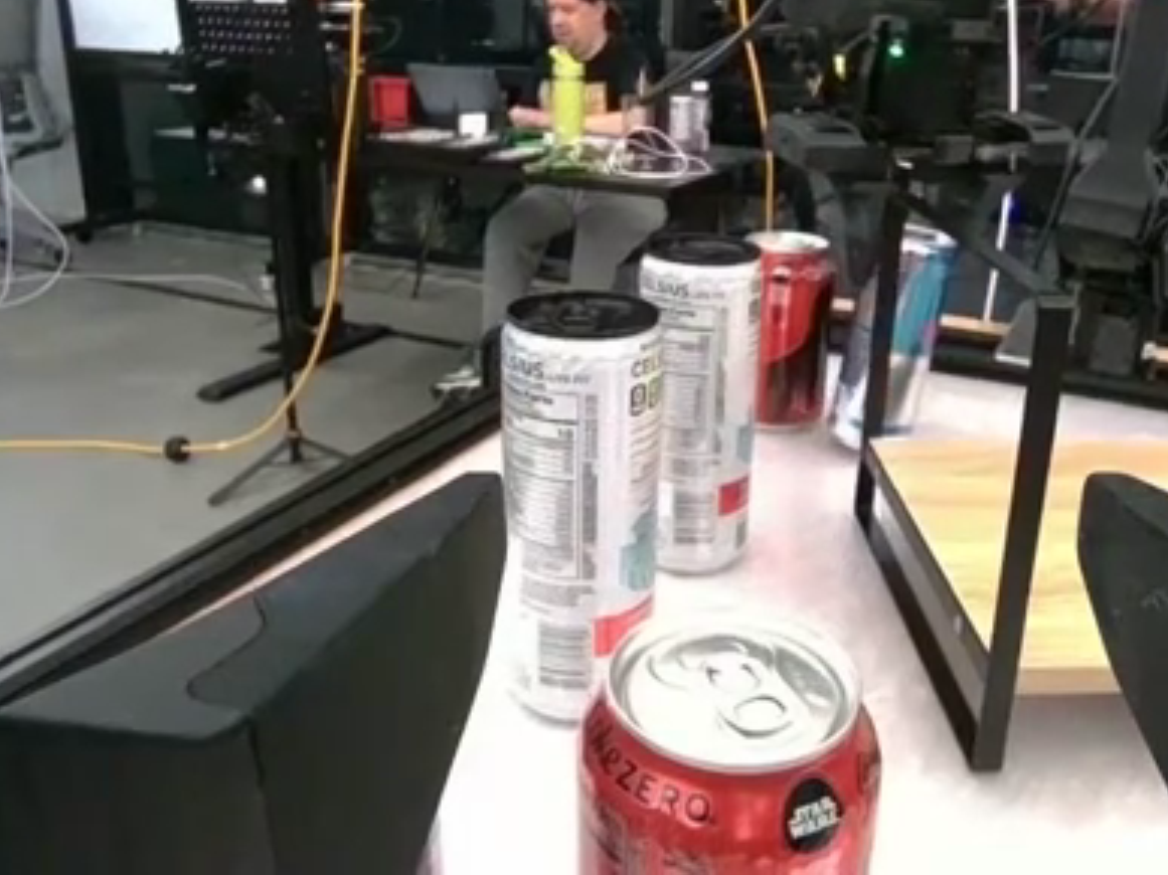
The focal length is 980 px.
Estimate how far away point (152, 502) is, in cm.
231.4
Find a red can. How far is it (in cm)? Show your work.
Position in the image: (728, 752)
Edges: (580, 742), (876, 742)
Apparent size = 876 − 580 = 296 px
Physical size ≈ 6.8 cm
Distance from the camera = focal length × physical size / apparent size = 980 × 6.8 / 296 = 22.5 cm
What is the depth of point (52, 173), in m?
4.443
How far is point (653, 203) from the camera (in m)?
2.661
